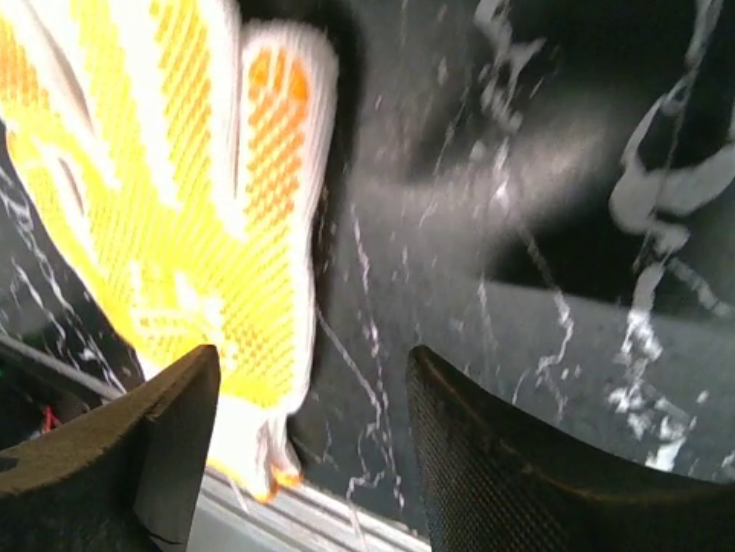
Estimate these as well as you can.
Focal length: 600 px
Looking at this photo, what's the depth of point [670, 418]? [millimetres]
Looking through the camera, point [670, 418] is about 155 millimeters away.

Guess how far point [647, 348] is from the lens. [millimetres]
The estimated depth of point [647, 348] from the camera is 146 millimeters.

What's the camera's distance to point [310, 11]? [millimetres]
The distance from the camera to point [310, 11] is 140 millimeters.

